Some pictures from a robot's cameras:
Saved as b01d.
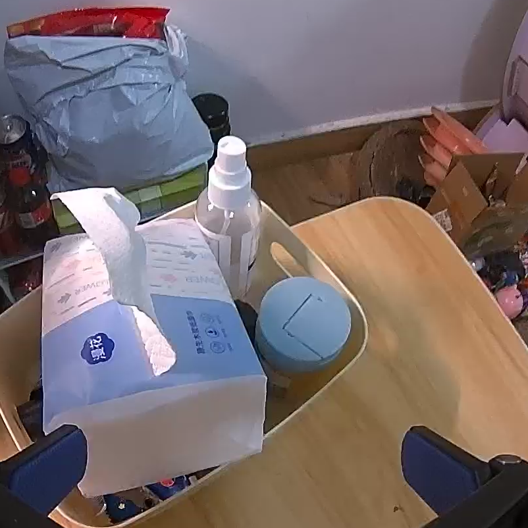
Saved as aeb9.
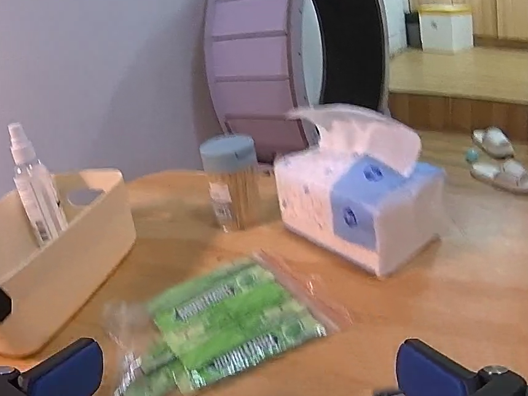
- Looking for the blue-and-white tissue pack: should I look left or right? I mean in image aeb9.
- Right.
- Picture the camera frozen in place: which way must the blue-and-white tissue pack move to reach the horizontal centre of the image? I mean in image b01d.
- Right.
